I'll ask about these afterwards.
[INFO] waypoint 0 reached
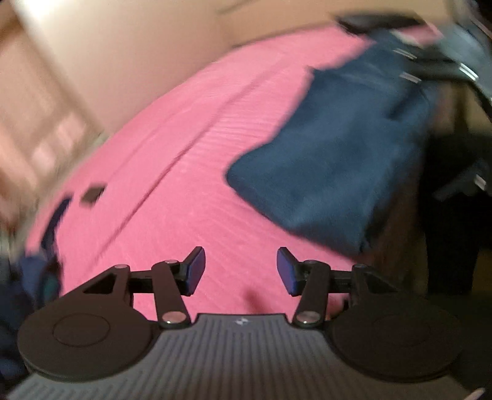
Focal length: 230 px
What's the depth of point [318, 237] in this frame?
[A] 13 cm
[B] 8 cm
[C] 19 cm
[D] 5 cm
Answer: [C]
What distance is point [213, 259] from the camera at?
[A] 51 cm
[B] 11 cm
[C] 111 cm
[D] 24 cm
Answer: [D]
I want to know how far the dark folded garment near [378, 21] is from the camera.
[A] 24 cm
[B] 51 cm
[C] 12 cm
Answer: [B]
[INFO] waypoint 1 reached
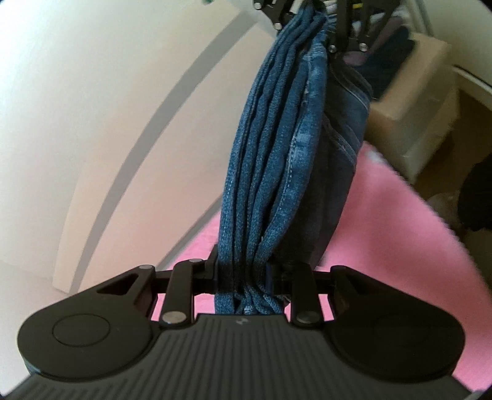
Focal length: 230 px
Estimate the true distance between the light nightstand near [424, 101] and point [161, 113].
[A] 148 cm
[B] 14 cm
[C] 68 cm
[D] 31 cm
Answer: [C]
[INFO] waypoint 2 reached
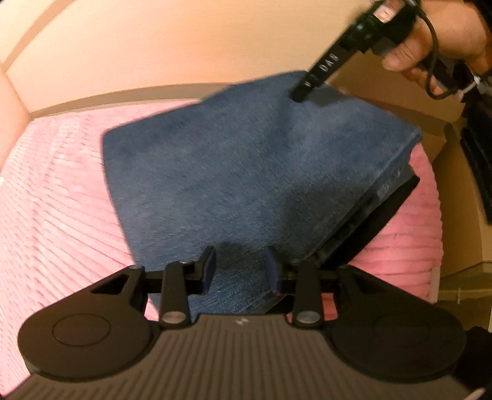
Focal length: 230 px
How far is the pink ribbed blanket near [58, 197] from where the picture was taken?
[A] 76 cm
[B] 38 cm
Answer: [B]
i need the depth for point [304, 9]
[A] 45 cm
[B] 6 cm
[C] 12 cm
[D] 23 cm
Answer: [D]
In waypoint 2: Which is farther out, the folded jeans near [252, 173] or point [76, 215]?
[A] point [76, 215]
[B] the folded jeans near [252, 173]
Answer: [A]
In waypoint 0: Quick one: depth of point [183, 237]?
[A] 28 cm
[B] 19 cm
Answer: [A]
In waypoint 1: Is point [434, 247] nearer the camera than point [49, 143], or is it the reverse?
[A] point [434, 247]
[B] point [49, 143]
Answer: [A]
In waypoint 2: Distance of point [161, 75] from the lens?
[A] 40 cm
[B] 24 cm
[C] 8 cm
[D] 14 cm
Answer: [A]
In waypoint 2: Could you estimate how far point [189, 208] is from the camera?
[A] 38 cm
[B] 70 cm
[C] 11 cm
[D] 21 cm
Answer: [D]
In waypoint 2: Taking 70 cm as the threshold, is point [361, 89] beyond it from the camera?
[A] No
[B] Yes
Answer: [A]
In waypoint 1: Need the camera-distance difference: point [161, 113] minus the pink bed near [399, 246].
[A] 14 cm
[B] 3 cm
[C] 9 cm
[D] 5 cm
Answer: [A]
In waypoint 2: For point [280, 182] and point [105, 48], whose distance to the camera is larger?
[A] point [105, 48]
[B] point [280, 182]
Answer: [A]
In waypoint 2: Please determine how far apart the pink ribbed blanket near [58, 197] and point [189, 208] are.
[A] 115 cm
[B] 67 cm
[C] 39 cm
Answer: [C]
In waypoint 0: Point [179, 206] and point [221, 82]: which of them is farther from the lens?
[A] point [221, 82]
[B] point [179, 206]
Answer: [A]
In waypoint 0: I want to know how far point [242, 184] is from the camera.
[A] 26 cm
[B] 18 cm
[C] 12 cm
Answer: [A]
